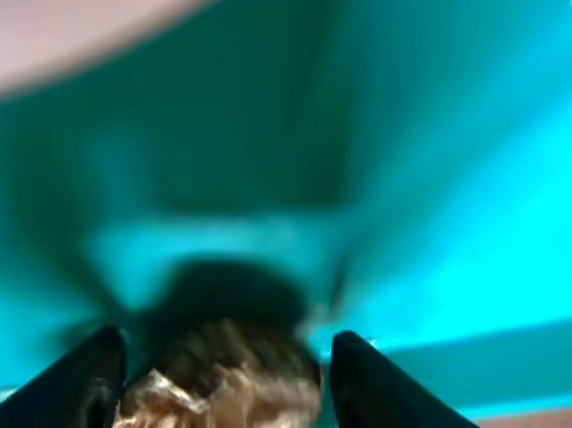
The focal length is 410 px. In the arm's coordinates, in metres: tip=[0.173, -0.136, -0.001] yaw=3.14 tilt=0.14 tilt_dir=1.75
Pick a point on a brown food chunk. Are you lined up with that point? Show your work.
Brown food chunk: at (222, 378)
Going straight down, the gripper lands at: (226, 347)
Gap right in the picture ≈ -0.001 m
Gap up in the picture ≈ 0.001 m
Picture right, in the arm's axes = (cos(yaw), sin(yaw)) = (cos(3.14), sin(3.14)) = (-1.000, 0.002)
Picture up, in the arm's axes = (-sin(yaw), cos(yaw)) = (-0.002, -1.000)
Move = gap right × picture right + gap up × picture up = -0.001 × (-1.000, 0.002) + 0.001 × (-0.002, -1.000) = (0.001, -0.001) m
New position = tip + move = (0.173, -0.136) + (0.001, -0.001) = (0.174, -0.137) m
Length of the move = √(0.001² + (-0.001)²) = 0.001 m
Lined up (within 0.02 m)? 0.001 < 0.02, so yes
